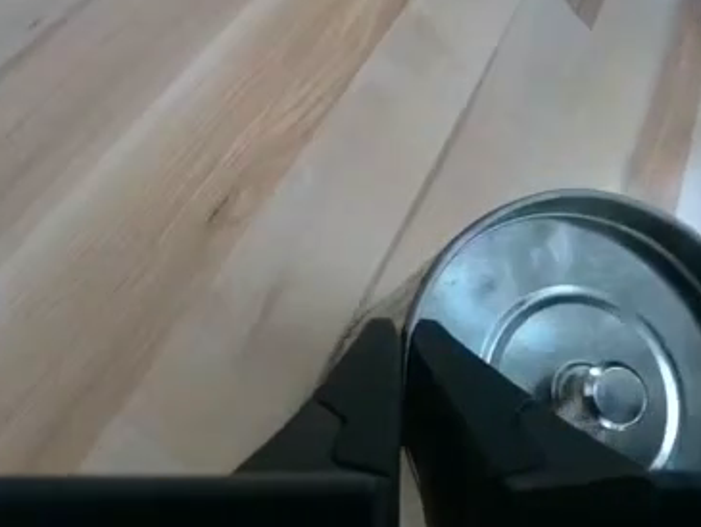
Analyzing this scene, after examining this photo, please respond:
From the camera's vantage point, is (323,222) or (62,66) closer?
(62,66)

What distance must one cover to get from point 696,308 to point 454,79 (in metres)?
0.167

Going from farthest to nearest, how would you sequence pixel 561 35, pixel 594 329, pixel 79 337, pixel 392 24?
pixel 561 35 > pixel 392 24 > pixel 79 337 > pixel 594 329

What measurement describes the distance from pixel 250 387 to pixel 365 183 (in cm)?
8.8

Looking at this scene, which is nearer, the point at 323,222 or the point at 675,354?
the point at 675,354

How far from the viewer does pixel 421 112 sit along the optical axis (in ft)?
0.854

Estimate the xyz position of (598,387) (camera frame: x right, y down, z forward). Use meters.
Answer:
(0.048, 0.024, 0.121)

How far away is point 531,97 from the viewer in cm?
30.5

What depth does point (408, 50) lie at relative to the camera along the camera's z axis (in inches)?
10.45

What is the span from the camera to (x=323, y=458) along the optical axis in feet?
0.202

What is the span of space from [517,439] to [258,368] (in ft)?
0.446

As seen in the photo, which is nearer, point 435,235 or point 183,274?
point 183,274

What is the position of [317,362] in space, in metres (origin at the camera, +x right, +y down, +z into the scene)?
(-0.011, 0.032, 0.204)

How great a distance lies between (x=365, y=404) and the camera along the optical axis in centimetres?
7.4

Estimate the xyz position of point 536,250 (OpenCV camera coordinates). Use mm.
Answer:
(40, -3, 133)

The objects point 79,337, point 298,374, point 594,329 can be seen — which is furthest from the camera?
point 298,374

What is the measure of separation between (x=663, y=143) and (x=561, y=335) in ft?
0.948

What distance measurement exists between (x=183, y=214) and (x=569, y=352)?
120 millimetres

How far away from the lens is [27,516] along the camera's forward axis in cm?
3.6

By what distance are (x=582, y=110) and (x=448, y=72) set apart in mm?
95

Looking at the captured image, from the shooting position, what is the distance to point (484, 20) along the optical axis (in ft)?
0.991

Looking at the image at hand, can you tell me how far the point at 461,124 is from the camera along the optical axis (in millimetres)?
272

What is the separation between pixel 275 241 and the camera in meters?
0.207
